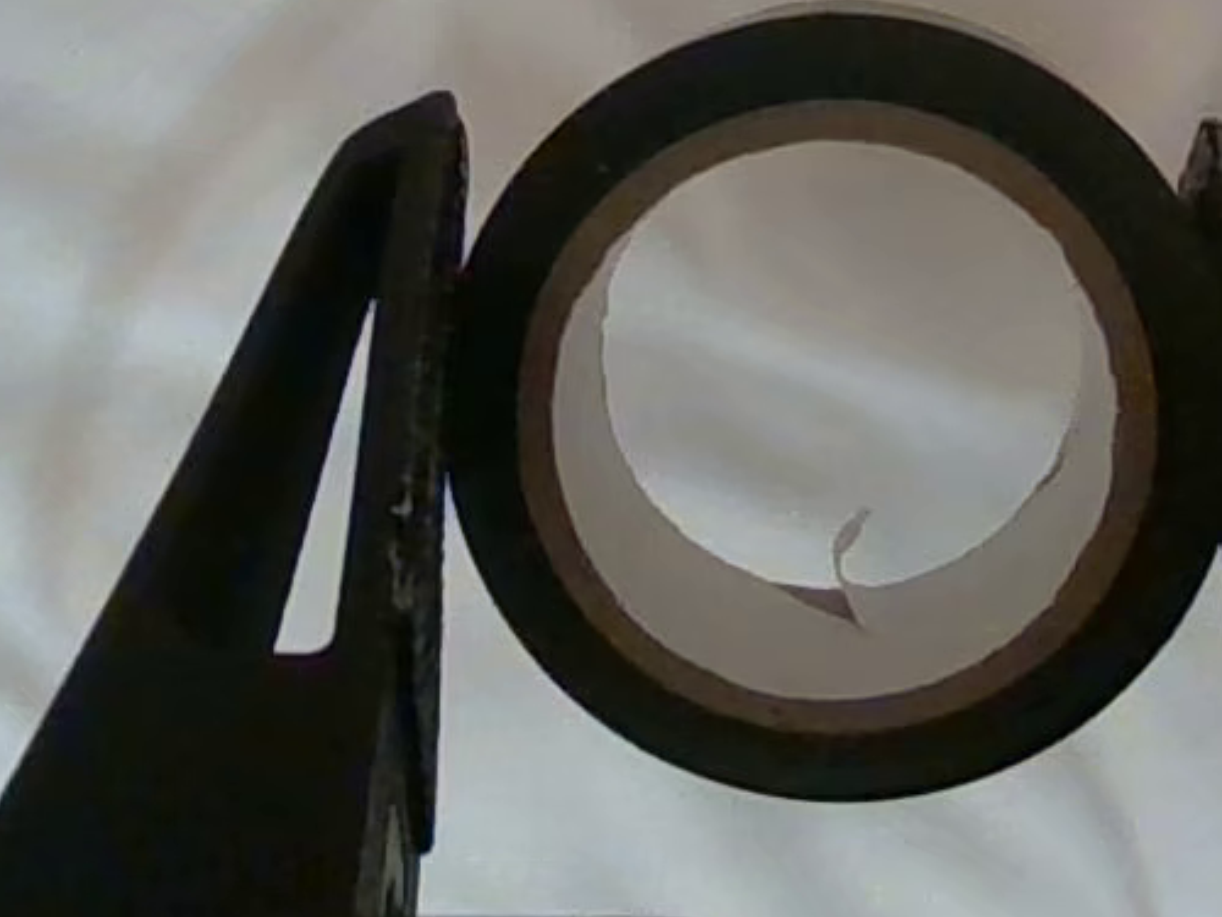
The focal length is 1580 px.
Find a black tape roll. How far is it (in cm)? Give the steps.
Position in the image: (832, 727)
Edges: (823, 801), (855, 12)
Span in pixels = √((855 − 823)² + (801 − 12)²) = 790 px
Real span ≈ 5.8 cm
Depth = focal length × real span ÷ span in pixels = 1580 × 5.8 ÷ 790 = 11.6 cm
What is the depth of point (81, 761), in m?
0.076
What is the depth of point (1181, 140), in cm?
14.8
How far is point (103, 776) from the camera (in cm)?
7.6
